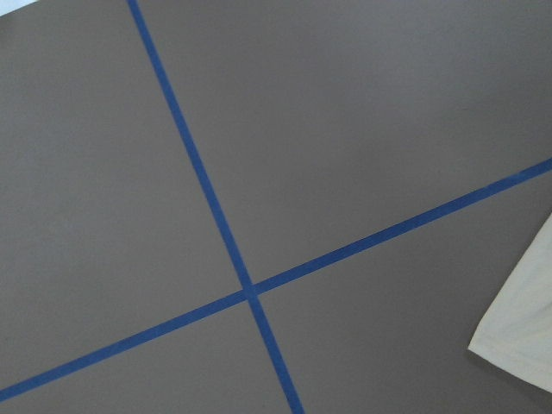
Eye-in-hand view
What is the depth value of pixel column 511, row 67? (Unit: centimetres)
37.5 centimetres

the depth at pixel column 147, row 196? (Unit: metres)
0.389 metres

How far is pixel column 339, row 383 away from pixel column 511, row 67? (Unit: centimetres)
32.8 centimetres

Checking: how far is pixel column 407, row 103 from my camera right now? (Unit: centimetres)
37.9 centimetres

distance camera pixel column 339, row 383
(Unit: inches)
13.2 inches

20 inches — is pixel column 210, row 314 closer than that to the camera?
yes

